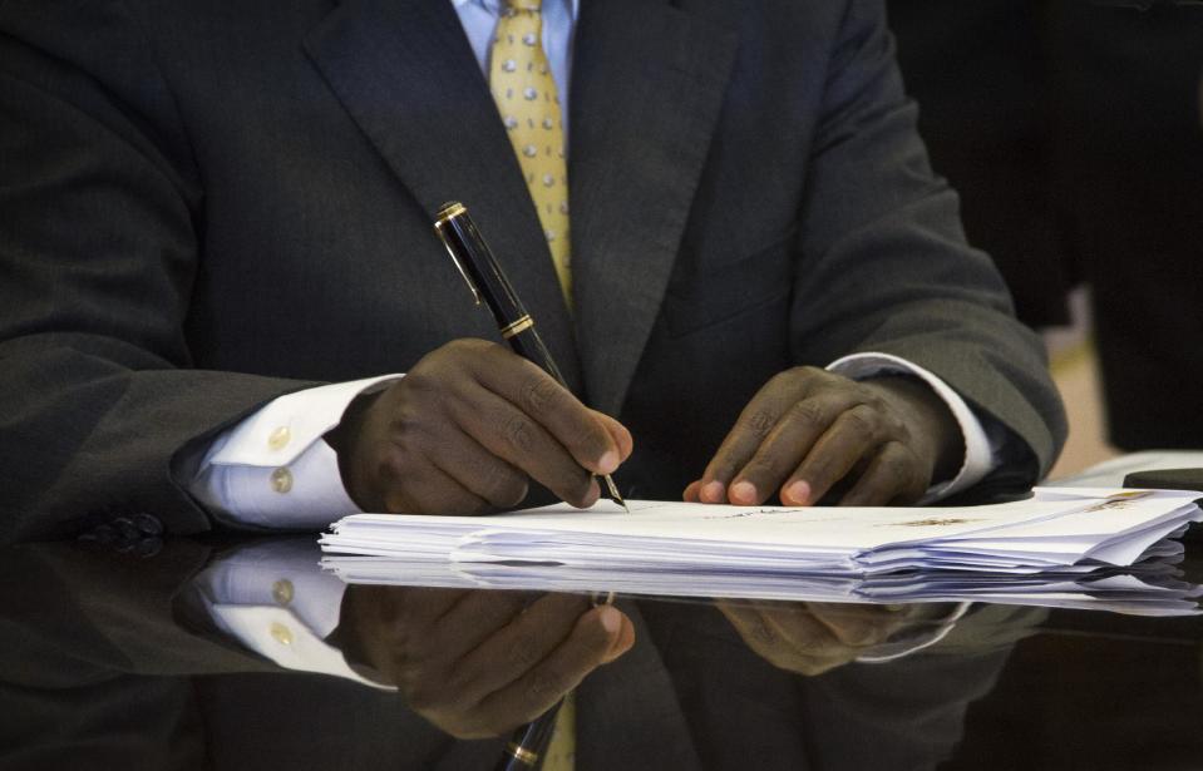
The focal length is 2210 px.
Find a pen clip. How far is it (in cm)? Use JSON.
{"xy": [447, 243], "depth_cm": 88.5}
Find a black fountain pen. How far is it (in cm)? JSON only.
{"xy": [497, 295], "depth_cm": 88.7}
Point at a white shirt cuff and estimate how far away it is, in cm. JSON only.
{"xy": [284, 460], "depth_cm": 94.3}
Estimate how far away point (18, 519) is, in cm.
98.7
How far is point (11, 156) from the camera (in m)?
1.126
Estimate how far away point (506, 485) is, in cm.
90.1
